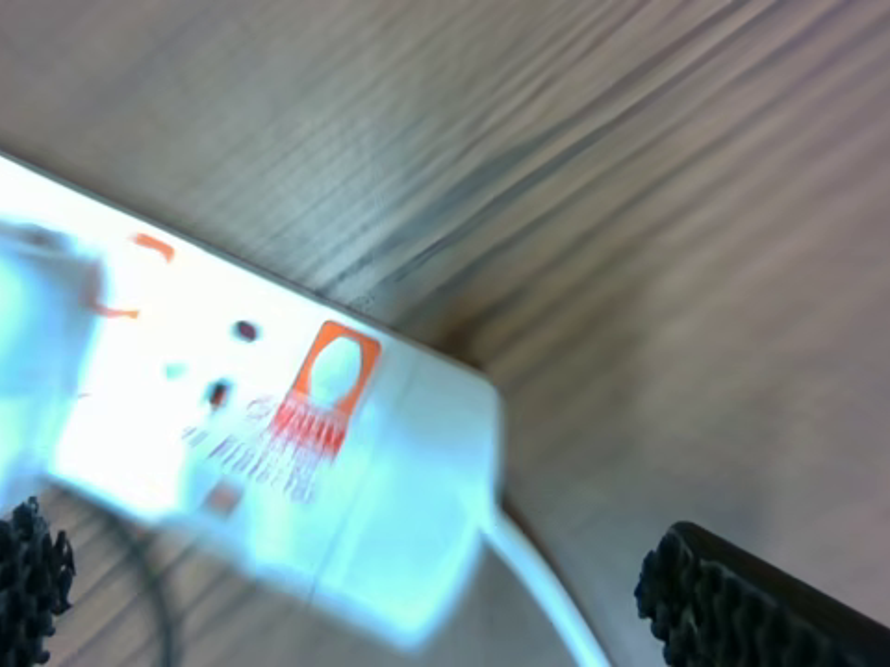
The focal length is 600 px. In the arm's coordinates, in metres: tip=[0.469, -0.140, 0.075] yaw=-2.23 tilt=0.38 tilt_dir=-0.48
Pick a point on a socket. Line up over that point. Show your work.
Socket: at (182, 401)
Where the gripper would land: (385, 456)
Error right in the image ≈ -0.052 m
Error up in the image ≈ 0.014 m
Image right, in the arm's axes = (cos(yaw), sin(yaw)) = (cos(-2.23), sin(-2.23)) = (-0.612, -0.790)
Image up, in the arm's axes = (-sin(yaw), cos(yaw)) = (0.790, -0.612)
Move = error right · image right + error up · image up = -0.052 · (-0.612, -0.790) + 0.014 · (0.790, -0.612) = (0.043, 0.033) m
Goal = tip + move = (0.469, -0.140) + (0.043, 0.033) = (0.512, -0.107) m
Length of the move = √(0.043² + 0.033²) = 0.054 m
Lined up already (within 0.02 m)? 0.054 ≥ 0.02, so no
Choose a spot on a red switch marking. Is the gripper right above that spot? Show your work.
Red switch marking: at (329, 386)
Where the gripper would land: (385, 456)
Error right in the image ≈ -0.015 m
Error up in the image ≈ 0.018 m
Image right, in the arm's axes = (cos(yaw), sin(yaw)) = (cos(-2.23), sin(-2.23)) = (-0.612, -0.790)
Image up, in the arm's axes = (-sin(yaw), cos(yaw)) = (0.790, -0.612)
Move = error right · image right + error up · image up = -0.015 · (-0.612, -0.790) + 0.018 · (0.790, -0.612) = (0.023, 0.001) m
Goal = tip + move = (0.469, -0.140) + (0.023, 0.001) = (0.492, -0.139) m
Length of the move = √(0.023² + 0.001²) = 0.023 m
Lined up (within 0.02 m)? 0.023 ≥ 0.02, so no
